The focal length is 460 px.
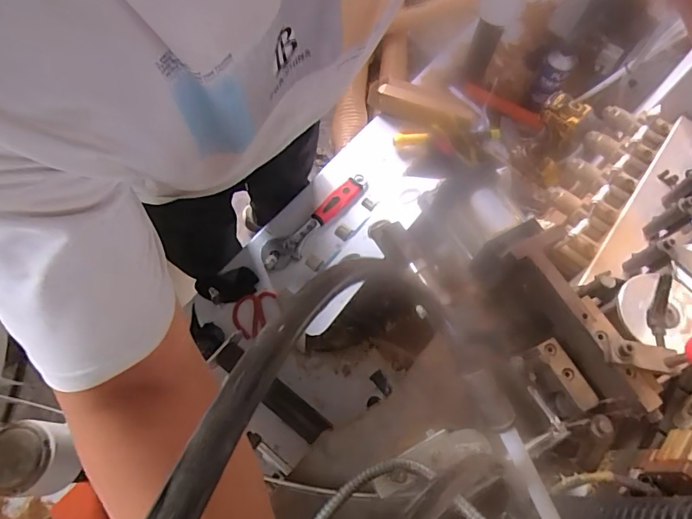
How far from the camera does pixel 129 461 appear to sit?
0.285m

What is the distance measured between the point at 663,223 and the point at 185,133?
2.101ft

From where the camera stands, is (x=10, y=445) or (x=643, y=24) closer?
(x=10, y=445)

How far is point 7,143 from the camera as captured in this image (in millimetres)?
189

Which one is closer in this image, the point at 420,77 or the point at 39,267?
the point at 39,267

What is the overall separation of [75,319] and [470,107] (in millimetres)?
1076

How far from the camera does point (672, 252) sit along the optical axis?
56.7cm

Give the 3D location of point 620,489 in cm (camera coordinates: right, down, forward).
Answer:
(22.5, 18.8, 38.2)

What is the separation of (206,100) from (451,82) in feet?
3.279

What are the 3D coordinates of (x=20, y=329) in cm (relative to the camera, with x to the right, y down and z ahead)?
(-17.8, 3.8, 24.8)

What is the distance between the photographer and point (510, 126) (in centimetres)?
108.7

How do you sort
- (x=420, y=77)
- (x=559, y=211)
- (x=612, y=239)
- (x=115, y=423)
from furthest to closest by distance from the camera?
(x=420, y=77) → (x=559, y=211) → (x=612, y=239) → (x=115, y=423)

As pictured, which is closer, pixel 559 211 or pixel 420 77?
pixel 559 211

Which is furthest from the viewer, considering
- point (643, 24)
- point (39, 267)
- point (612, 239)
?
point (643, 24)

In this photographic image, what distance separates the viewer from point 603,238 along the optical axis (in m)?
0.660

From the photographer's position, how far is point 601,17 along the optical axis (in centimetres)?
105.8

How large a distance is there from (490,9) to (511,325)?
0.761 m

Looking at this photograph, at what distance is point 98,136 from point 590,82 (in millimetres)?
1101

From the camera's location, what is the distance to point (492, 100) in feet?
3.526

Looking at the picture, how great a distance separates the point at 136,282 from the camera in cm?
26.0

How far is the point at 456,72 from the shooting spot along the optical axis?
1.146m

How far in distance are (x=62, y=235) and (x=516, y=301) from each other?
0.478 m

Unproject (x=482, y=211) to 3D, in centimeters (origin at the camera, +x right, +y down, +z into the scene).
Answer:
(17.0, -6.0, 57.6)
